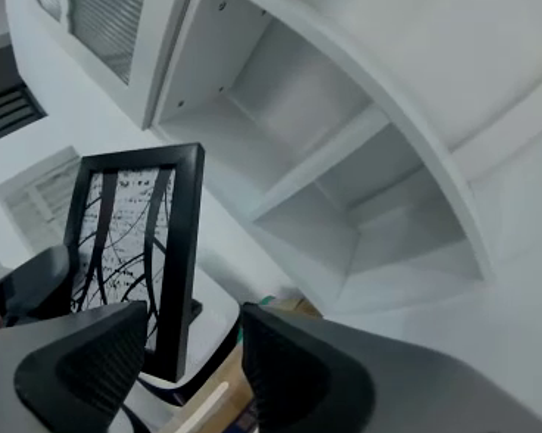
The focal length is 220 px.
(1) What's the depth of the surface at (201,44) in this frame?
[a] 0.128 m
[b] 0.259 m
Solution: b
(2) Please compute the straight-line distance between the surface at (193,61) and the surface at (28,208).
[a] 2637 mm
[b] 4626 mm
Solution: a
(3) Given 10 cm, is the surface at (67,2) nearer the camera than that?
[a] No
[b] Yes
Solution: a
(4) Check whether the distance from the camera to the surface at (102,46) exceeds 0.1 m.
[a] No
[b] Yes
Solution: b
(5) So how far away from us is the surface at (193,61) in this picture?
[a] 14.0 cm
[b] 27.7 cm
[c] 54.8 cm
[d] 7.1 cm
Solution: b
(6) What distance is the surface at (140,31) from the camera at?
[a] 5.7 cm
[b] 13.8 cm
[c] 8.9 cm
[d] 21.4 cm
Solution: d
